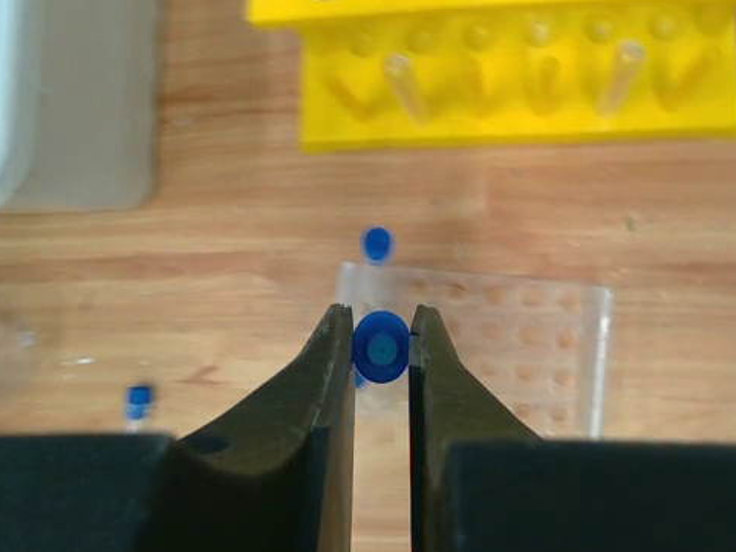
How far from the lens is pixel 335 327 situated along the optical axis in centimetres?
12.7

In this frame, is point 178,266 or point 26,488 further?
point 178,266

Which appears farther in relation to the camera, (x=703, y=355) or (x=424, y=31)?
(x=424, y=31)

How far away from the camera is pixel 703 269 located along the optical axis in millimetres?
324

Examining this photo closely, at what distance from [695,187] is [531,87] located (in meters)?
0.099

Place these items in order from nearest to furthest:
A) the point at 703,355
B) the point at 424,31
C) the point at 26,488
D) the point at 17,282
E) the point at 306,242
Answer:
1. the point at 26,488
2. the point at 703,355
3. the point at 424,31
4. the point at 306,242
5. the point at 17,282

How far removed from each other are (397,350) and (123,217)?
30.9 cm

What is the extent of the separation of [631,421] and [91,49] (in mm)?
320

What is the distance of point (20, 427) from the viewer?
407mm

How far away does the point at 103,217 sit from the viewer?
1.319ft

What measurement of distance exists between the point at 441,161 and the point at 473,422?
0.944ft

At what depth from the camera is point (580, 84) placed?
1.075 feet

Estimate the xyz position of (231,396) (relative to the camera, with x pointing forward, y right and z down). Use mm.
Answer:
(378, -75, 67)

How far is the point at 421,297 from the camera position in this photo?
0.356m

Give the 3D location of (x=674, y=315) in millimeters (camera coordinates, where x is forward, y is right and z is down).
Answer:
(327, 157, 20)

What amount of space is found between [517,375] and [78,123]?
24.6 centimetres

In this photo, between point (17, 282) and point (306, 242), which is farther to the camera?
point (17, 282)

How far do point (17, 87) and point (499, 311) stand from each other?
239mm

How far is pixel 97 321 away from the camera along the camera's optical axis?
399mm

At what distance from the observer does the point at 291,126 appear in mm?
378

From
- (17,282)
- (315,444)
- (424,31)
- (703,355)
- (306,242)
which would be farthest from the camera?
(17,282)

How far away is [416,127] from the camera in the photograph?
348 mm

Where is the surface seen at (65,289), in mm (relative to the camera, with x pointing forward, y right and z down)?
(405, -179, 8)
